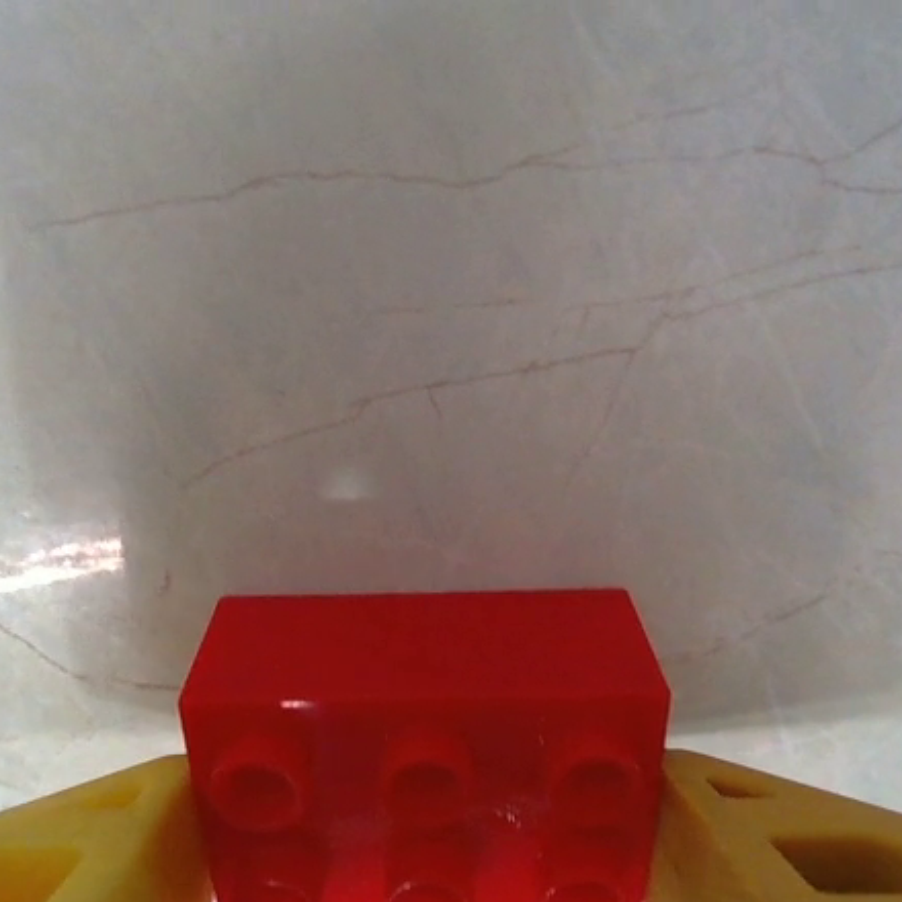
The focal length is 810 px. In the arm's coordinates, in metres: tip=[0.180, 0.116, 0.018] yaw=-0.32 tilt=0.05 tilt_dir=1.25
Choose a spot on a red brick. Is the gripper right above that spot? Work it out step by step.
Red brick: pixel (425, 769)
Spot straight below the gripper: (423, 798)
Offset right in the picture ≈ 0.001 m
Offset up in the picture ≈ 0.014 m
Picture right, in the arm's axes = (cos(yaw), sin(yaw)) = (cos(-0.32), sin(-0.32)) = (0.949, -0.315)
Picture up, in the arm's axes = (-sin(yaw), cos(yaw)) = (0.315, 0.949)
Move = offset right × picture right + offset up × picture up = 0.001 × (0.949, -0.315) + 0.014 × (0.315, 0.949) = (0.005, 0.013) m
Target = tip + move = (0.180, 0.116) + (0.005, 0.013) = (0.185, 0.129) m
Distance to move = √(0.005² + 0.013²) = 0.014 m
Lined up (within 0.02 m)? 0.014 < 0.02, so yes
